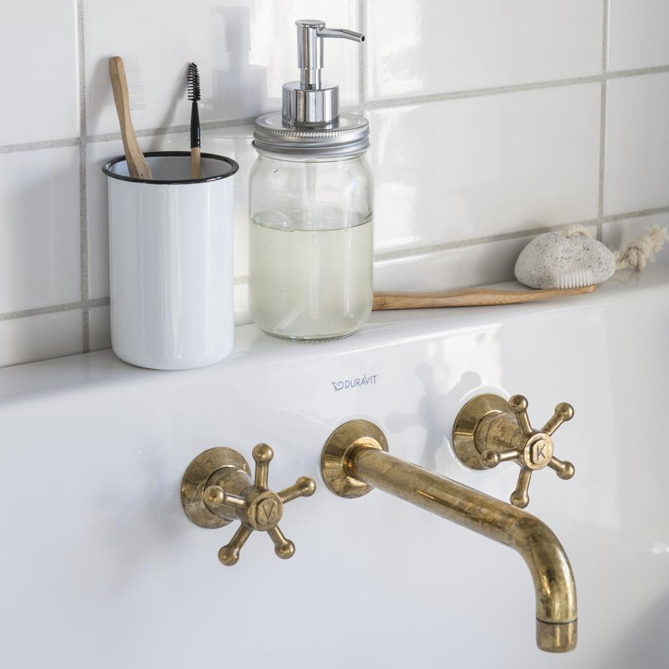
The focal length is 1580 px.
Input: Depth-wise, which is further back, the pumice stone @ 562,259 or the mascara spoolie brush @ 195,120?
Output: pumice stone
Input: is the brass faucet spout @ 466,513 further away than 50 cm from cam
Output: Yes
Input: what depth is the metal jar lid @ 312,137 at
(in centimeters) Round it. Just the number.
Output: 95
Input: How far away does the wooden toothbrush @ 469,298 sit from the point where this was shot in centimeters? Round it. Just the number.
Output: 107
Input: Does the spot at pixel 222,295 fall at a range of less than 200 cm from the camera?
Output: Yes
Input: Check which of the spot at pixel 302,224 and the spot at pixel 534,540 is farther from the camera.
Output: spot at pixel 302,224
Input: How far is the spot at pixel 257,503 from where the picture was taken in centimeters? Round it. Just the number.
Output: 89
